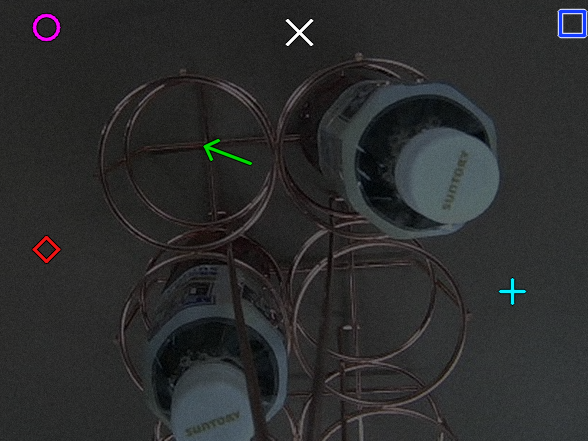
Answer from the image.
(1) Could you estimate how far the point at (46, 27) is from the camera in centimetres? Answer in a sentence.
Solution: Relative to the camera, the point at (46, 27) sits at a depth of 40.5 cm.
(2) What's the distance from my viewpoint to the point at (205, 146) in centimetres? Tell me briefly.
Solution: The point at (205, 146) sits 42.4 cm from the camera.
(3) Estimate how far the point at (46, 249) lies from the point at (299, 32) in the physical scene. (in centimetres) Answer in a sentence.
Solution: From the point at (299, 32) to the point at (46, 249) it is 22.1 cm.
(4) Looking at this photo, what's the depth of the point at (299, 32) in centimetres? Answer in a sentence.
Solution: The point at (299, 32) appears at a camera distance of 41.0 cm.
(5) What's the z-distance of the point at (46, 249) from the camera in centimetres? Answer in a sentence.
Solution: The z-distance from the camera to the point at (46, 249) is 44.2 cm.
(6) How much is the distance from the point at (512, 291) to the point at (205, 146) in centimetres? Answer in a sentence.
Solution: The direct distance between the point at (512, 291) and the point at (205, 146) works out to 22.6 cm.
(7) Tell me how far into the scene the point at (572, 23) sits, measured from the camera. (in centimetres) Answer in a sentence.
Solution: Relative to the camera, the point at (572, 23) sits at a depth of 41.4 cm.
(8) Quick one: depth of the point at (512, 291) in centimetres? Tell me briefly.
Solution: The point at (512, 291) sits 45.8 cm from the camera.
